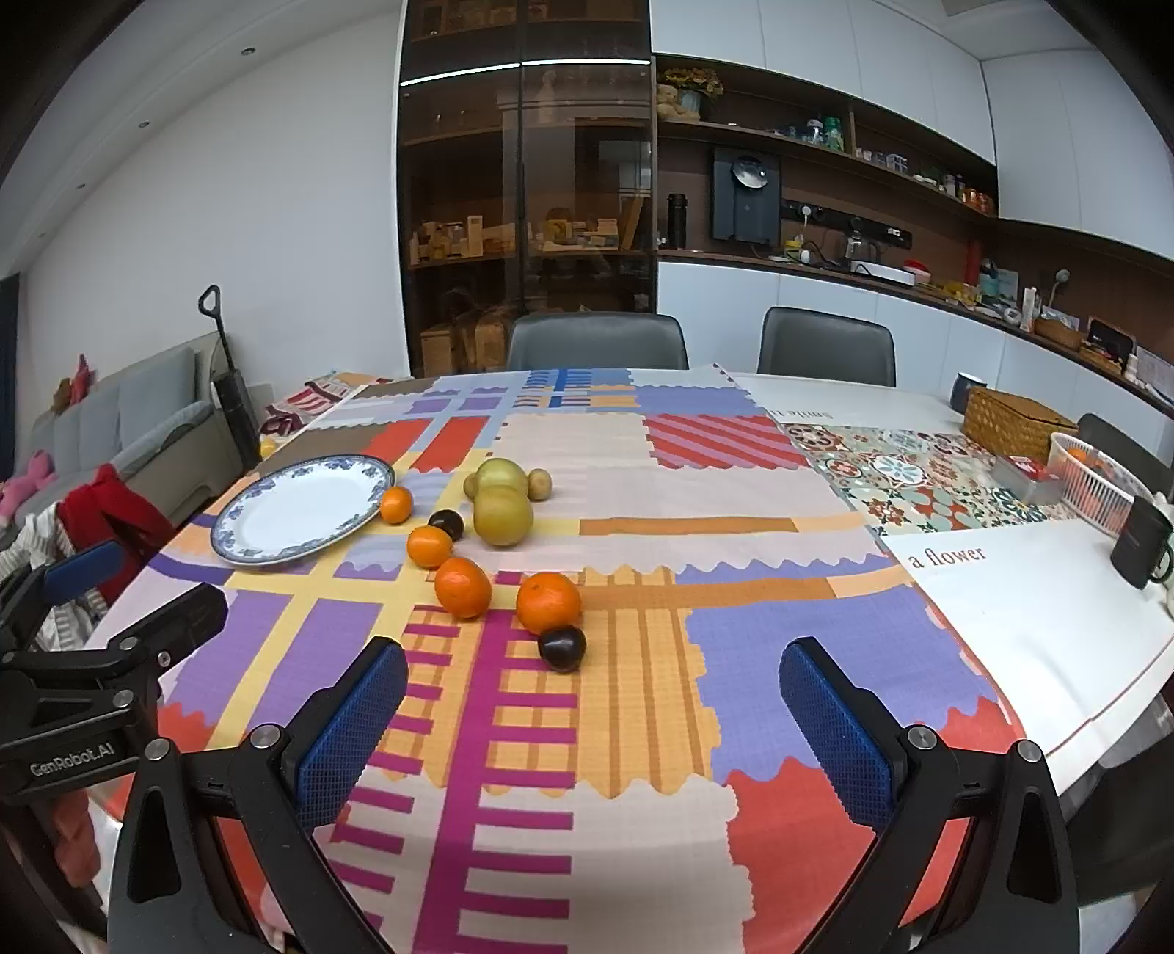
I'm about to grab the dark plum. How wide is it, in cm? Leave out the unit.
2.7

